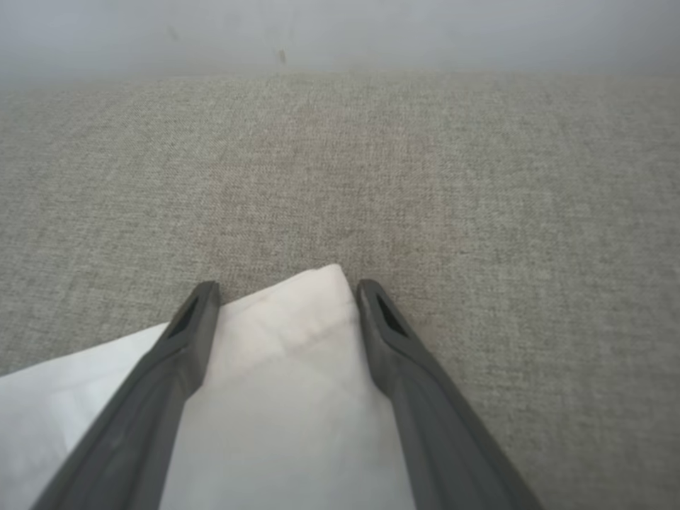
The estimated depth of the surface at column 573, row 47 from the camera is 22.9 centimetres.
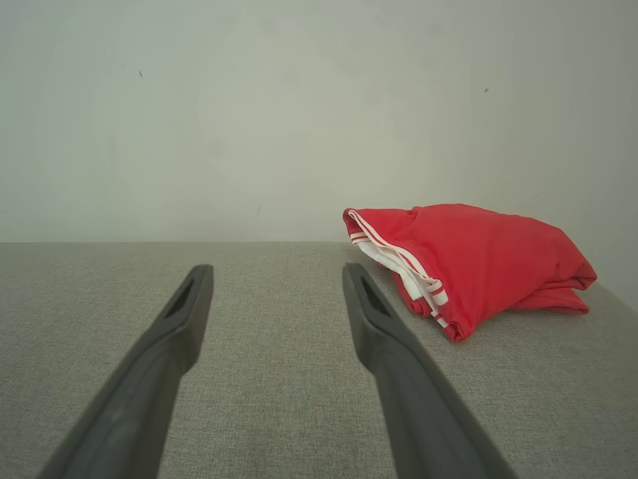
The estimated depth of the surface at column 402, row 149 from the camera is 55.7 centimetres.
